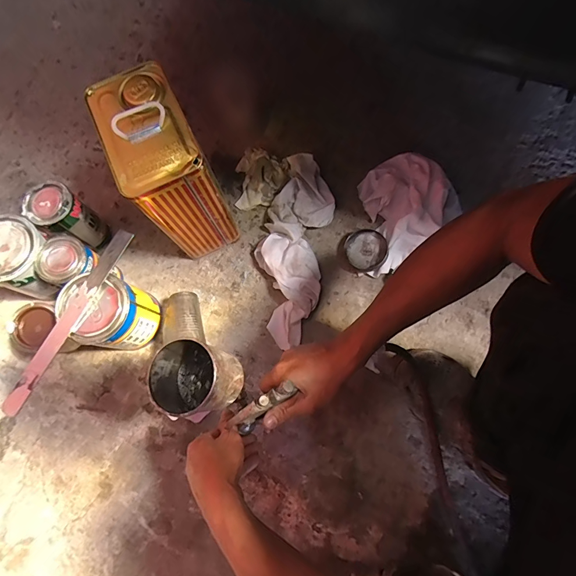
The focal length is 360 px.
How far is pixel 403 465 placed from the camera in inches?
23.32

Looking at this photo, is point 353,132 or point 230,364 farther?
point 353,132

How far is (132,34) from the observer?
75.7 cm

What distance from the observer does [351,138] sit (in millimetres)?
710

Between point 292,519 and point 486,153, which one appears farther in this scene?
point 486,153

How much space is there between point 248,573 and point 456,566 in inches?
16.41

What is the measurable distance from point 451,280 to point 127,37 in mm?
820

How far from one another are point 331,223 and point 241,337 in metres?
0.265

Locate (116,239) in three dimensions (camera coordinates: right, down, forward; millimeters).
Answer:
(-251, -71, 525)

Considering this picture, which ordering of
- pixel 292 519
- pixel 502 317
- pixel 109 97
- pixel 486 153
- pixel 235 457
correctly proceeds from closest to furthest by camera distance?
pixel 502 317
pixel 235 457
pixel 109 97
pixel 292 519
pixel 486 153

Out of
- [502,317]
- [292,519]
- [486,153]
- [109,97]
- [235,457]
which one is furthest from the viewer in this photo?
[486,153]

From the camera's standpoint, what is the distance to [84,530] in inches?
21.92

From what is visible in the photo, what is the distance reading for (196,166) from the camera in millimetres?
418

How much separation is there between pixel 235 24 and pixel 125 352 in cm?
68.1

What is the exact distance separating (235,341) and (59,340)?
25.9 centimetres

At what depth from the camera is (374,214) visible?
66.2 centimetres

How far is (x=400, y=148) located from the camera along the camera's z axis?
68.4 centimetres

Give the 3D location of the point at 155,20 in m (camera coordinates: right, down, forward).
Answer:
(-0.283, -0.568, 0.764)

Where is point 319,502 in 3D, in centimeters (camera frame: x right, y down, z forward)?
(5.0, 34.1, 57.1)

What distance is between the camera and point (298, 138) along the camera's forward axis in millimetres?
691

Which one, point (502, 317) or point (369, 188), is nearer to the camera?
point (502, 317)

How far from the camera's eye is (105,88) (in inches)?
17.49

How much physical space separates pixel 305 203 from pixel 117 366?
17.22 inches
